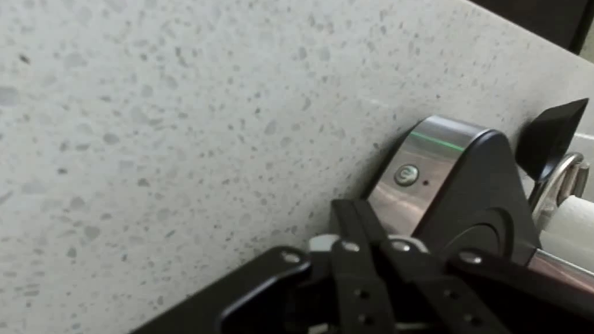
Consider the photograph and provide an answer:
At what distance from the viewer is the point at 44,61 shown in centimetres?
9.2

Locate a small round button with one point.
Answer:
(406, 175)

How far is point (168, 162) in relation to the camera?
12.2cm

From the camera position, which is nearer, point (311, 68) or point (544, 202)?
point (311, 68)

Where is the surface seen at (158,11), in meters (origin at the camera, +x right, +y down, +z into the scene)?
(-0.035, -0.039, 0.106)

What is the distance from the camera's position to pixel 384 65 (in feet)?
0.58

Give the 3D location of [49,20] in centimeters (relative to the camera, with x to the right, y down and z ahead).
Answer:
(-5.4, -3.2, 9.1)

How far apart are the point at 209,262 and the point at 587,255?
369 mm

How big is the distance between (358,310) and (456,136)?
11.4cm

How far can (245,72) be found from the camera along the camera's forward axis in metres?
0.13

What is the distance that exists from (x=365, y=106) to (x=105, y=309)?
0.399ft

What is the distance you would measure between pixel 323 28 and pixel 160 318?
105mm

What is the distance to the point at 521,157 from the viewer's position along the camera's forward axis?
307 mm

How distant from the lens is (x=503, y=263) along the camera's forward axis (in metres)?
0.12

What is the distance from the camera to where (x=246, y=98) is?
0.14m

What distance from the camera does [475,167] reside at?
18.2 centimetres

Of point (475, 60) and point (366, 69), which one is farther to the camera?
point (475, 60)
